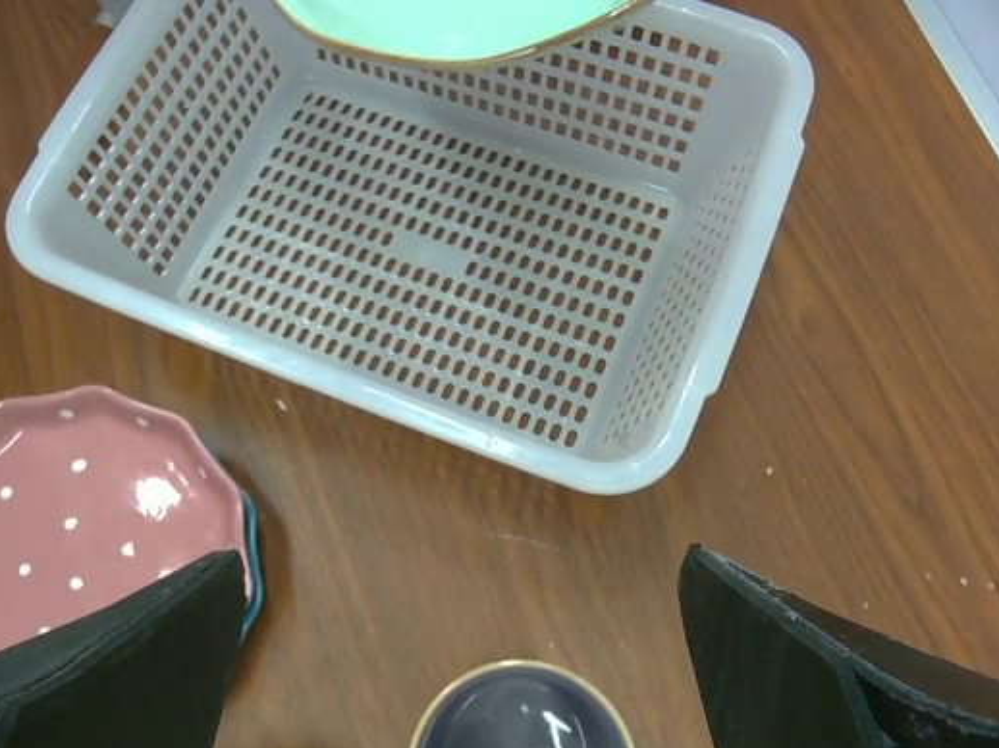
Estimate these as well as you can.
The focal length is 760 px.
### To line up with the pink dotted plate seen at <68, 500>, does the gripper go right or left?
left

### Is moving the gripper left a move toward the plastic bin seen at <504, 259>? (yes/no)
no

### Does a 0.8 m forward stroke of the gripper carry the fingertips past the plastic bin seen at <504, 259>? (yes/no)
yes

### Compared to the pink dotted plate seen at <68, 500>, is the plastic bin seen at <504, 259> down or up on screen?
up

